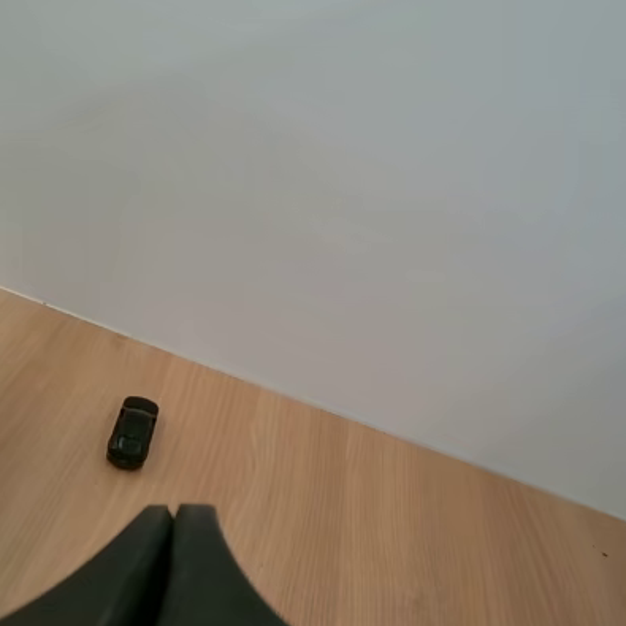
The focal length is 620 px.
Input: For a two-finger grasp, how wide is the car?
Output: around 2.7 centimeters
